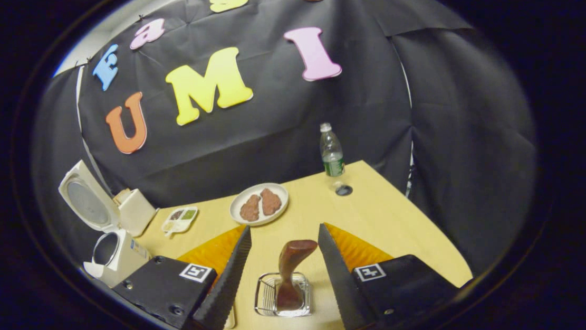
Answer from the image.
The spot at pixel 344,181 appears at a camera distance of 508 millimeters.
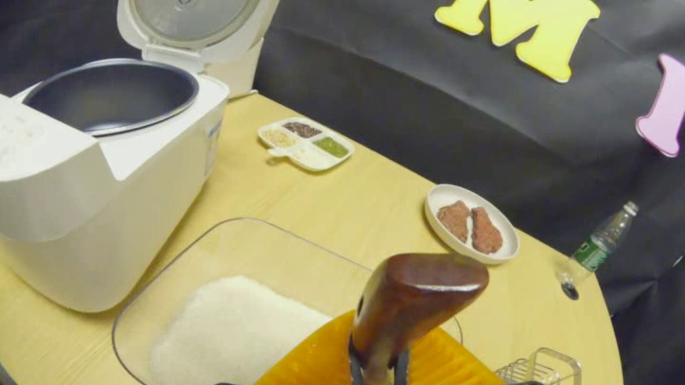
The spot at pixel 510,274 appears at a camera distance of 436 millimeters.
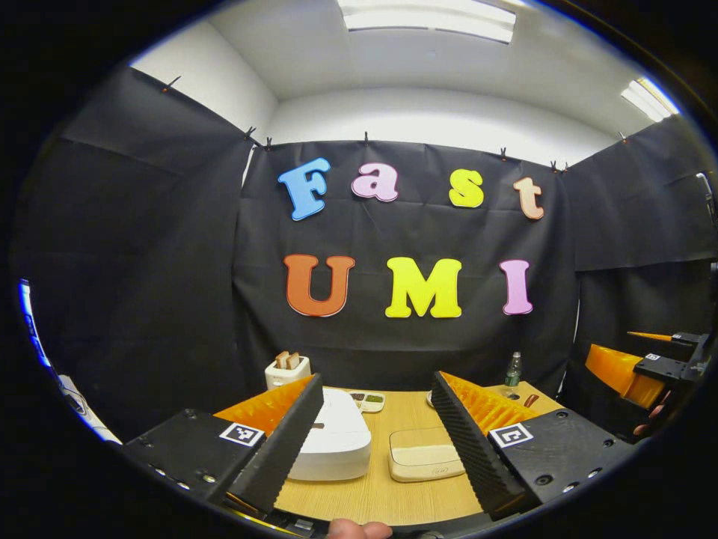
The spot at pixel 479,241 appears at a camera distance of 945 millimeters.
